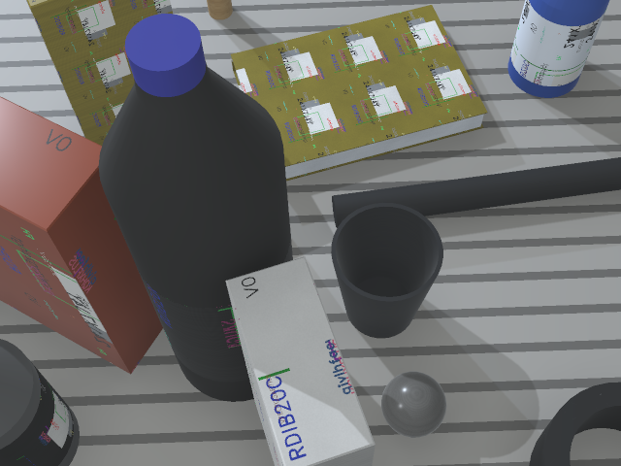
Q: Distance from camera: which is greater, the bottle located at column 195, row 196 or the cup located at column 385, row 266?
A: The cup.
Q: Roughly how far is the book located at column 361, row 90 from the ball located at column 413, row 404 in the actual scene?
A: About 271 mm.
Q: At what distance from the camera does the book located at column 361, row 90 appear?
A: About 688 mm.
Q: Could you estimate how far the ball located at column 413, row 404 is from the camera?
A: About 537 mm.
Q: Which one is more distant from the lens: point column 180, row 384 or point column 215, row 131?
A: Point column 180, row 384.
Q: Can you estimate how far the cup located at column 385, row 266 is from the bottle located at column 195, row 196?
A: About 267 mm.
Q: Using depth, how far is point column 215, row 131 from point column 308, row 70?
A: About 354 mm.
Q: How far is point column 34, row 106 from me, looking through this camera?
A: About 714 mm.
